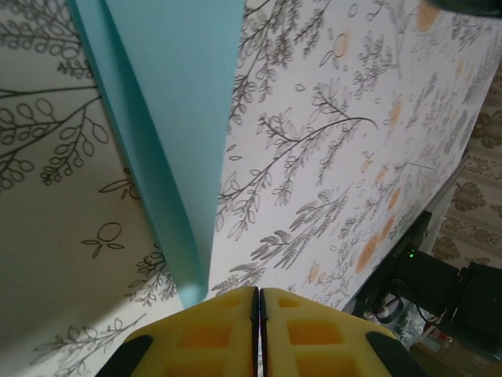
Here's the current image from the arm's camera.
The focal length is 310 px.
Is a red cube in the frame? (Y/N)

N

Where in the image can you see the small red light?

This photo doesn't show any small red light.

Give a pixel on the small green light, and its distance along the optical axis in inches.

x=409, y=254, 14.6 in

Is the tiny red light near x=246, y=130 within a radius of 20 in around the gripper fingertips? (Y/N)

I can't see the tiny red light here.

